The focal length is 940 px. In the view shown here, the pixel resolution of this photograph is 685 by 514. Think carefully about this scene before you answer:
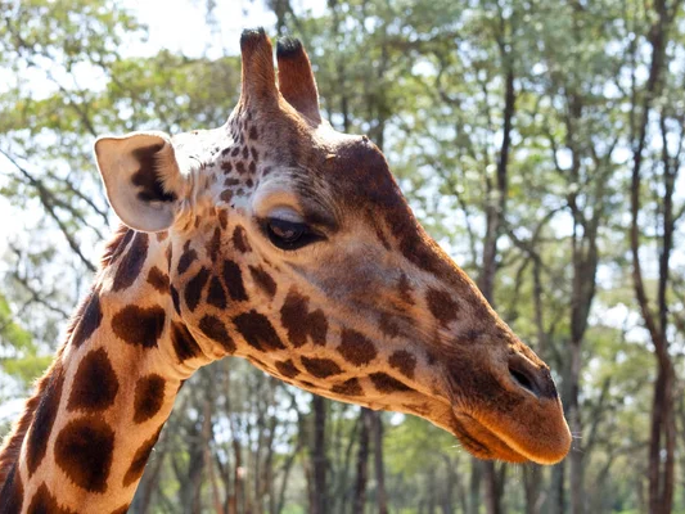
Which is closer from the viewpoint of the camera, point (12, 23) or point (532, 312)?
point (12, 23)

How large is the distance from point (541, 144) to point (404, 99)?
4.14 meters

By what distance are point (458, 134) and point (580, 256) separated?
4679 mm

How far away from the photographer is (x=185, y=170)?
3.14m

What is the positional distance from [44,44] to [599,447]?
41.1 m

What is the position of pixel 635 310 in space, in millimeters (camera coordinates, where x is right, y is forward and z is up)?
(10585, 34249, -1927)

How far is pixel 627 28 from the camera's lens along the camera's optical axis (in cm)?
2064

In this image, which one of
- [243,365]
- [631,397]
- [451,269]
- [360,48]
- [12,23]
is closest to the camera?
[451,269]

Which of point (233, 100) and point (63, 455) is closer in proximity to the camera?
point (63, 455)

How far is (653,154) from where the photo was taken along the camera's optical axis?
2275cm

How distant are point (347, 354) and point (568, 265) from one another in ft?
102

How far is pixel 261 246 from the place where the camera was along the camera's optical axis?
3006 mm

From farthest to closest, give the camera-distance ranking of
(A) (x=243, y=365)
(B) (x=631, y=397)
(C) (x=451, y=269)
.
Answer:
1. (B) (x=631, y=397)
2. (A) (x=243, y=365)
3. (C) (x=451, y=269)

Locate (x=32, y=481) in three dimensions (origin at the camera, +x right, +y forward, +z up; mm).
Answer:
(-1023, 3101, -740)

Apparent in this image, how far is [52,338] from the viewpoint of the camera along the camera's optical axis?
92.0ft

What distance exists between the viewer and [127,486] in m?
3.12

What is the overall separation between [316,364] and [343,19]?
2025cm

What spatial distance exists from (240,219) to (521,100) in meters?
23.4

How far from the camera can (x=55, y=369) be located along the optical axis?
11.0ft

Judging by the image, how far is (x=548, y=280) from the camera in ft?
110

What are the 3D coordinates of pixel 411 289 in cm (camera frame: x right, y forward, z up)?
(21, 288, -10)

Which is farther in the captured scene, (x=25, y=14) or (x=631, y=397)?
(x=631, y=397)

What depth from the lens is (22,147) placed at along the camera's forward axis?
20.1 m
